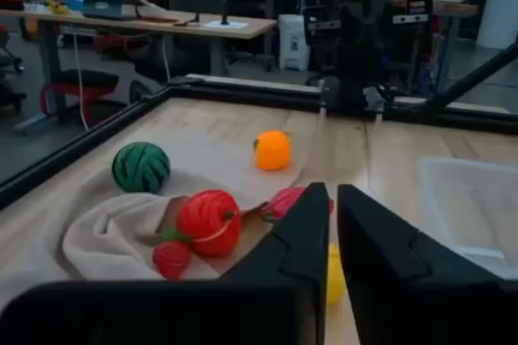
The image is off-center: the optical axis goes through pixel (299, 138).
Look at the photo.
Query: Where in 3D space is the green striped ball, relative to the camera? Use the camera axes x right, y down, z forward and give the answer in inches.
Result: -6.7, 1.1, 16.8
